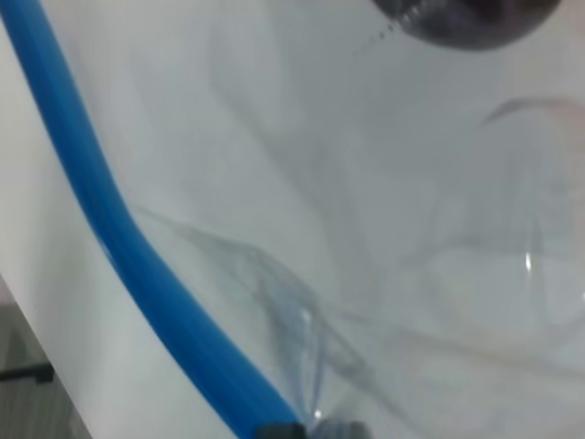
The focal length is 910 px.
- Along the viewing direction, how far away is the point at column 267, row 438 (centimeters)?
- About 10.9 centimeters.
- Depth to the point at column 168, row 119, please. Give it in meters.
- About 0.482 meters.
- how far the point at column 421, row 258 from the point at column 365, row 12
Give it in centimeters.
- About 10.2 centimeters.
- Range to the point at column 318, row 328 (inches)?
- About 15.1 inches.
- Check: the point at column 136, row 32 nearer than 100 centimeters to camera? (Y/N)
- Y.
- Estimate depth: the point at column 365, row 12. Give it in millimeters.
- About 365 millimeters.
